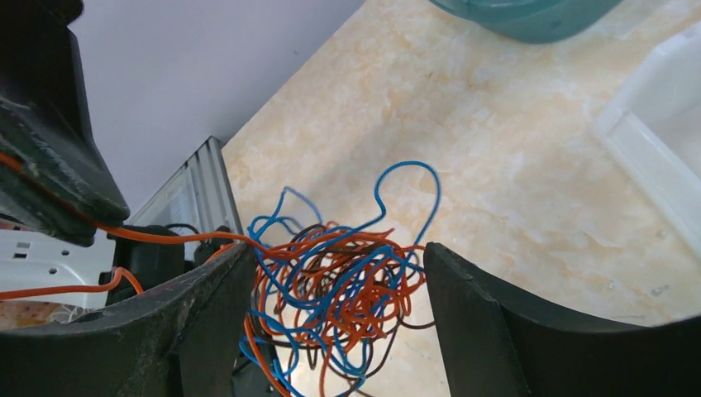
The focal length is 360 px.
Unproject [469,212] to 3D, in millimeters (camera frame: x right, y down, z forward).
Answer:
(107, 10, 322)

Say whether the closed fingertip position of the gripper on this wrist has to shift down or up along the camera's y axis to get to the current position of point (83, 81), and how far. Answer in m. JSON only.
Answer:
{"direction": "up", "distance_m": 0.056}

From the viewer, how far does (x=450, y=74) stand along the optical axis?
1.282 ft

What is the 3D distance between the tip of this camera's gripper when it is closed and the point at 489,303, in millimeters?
74

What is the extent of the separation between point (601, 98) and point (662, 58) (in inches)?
3.44

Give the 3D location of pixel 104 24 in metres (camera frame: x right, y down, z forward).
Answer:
(-0.328, -0.235, 0.471)

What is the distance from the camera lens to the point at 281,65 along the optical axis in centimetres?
60.1

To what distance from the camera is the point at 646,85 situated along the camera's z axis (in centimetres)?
22.2

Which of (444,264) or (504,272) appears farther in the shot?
(504,272)

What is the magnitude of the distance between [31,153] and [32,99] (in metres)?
0.03

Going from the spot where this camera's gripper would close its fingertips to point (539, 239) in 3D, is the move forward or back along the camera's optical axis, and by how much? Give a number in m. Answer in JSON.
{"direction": "forward", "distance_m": 0.132}

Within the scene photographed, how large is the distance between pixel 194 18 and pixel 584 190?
530 millimetres

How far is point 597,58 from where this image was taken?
307 millimetres

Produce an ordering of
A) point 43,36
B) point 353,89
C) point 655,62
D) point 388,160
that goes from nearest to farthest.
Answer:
1. point 43,36
2. point 655,62
3. point 388,160
4. point 353,89

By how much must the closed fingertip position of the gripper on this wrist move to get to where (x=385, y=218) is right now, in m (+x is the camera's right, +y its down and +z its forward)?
(0.040, -0.002, 0.222)

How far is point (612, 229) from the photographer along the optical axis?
0.840ft

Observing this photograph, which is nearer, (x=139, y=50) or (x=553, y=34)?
(x=553, y=34)

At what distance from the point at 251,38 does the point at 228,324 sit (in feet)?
1.77

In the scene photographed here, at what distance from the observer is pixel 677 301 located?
22.2 centimetres

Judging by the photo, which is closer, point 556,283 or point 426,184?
point 556,283

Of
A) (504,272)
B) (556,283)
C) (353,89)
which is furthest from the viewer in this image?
(353,89)

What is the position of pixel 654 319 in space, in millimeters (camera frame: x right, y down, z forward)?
(194, 76, 226)

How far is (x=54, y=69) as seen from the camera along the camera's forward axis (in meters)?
0.10

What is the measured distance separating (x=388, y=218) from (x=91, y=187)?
0.31m

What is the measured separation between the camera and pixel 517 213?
29.8cm

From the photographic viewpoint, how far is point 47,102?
93mm

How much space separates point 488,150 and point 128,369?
328 mm
